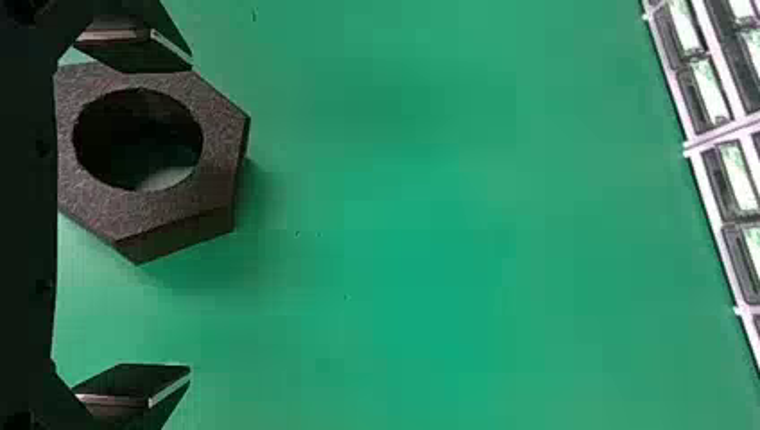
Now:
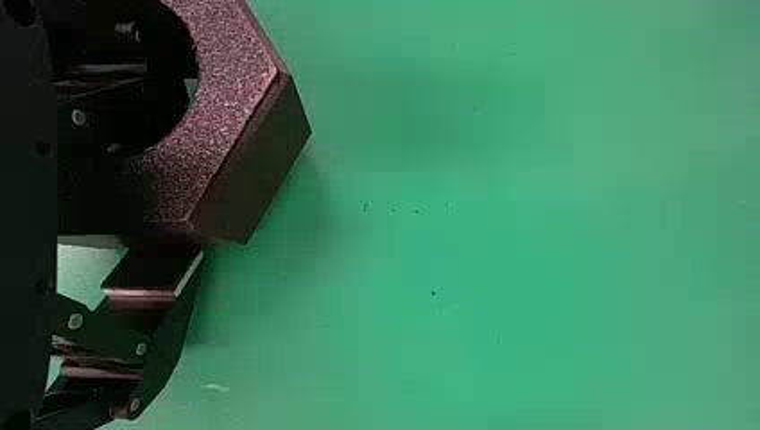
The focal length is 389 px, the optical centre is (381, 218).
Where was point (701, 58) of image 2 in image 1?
[588, 115]
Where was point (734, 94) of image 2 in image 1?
[611, 146]
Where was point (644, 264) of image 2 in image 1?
[519, 281]
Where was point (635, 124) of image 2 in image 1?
[525, 170]
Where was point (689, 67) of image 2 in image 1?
[577, 123]
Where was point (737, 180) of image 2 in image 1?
[605, 216]
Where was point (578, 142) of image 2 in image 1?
[475, 184]
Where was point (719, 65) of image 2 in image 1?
[602, 122]
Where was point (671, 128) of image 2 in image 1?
[555, 173]
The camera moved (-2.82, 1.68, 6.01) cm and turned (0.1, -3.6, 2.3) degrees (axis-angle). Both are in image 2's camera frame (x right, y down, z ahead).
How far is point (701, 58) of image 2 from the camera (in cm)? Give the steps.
In image 1: (588, 115)
Lens distortion: small
With the camera's turn undone = (588, 115) rotated by (-0.1, 3.6, -2.3) degrees = (616, 103)
Parallax in x = 616 − 701 = -85 px
Pixels from centre = 616 − 381 = 235 px
Depth = (focal length × move right − pixels from centre × move ahead) ÷ parallax = (389 × (-2.82) − 235 × 6.01) ÷ (-85) = (-1096.98 − 1412.35) ÷ (-85) = -2509.33 ÷ (-85) = 29.5 cm
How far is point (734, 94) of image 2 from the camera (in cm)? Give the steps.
In image 1: (611, 146)
Lens distortion: small
With the camera's turn undone = (611, 146) rotated by (-0.1, 3.6, -2.3) degrees = (642, 134)
Parallax in x = 642 − 734 = -92 px
Pixels from centre = 642 − 381 = 261 px
Depth = (focal length × move right − pixels from centre × move ahead) ÷ parallax = (389 × (-2.82) − 261 × 6.01) ÷ (-92) = (-1096.98 − 1568.61) ÷ (-92) = -2665.59 ÷ (-92) = 29.0 cm
